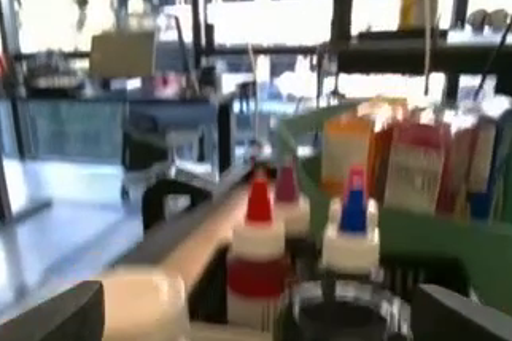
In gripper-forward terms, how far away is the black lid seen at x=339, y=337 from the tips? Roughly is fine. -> Roughly 3 cm.
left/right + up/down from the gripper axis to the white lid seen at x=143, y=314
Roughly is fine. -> Left: 3 cm and down: 3 cm.
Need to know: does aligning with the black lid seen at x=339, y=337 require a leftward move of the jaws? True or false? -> False.
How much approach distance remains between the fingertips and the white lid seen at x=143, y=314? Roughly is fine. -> Roughly 5 cm.
